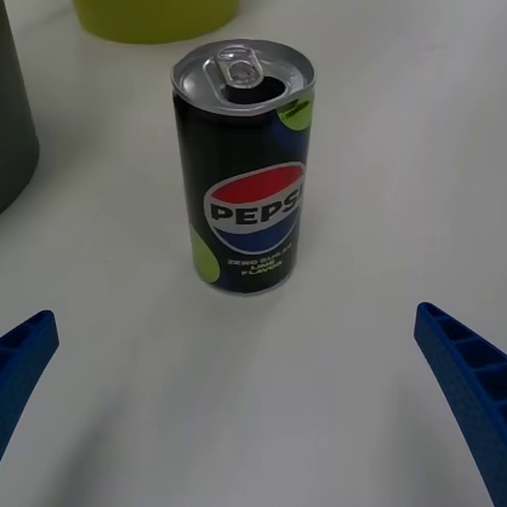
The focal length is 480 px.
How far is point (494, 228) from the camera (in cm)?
25.3
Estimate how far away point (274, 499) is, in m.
0.16
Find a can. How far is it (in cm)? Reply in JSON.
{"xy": [243, 126], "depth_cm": 16.0}
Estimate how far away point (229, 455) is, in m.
0.17
